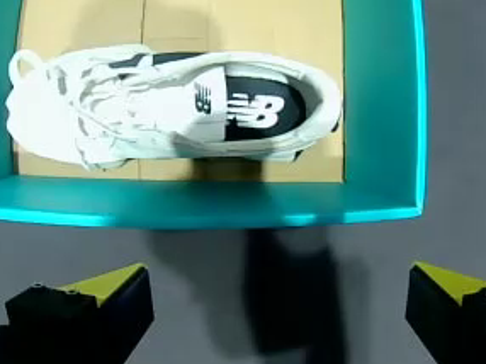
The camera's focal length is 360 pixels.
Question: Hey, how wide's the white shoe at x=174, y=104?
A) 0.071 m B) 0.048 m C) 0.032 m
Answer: A

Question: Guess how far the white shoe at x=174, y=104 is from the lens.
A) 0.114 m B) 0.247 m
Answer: B

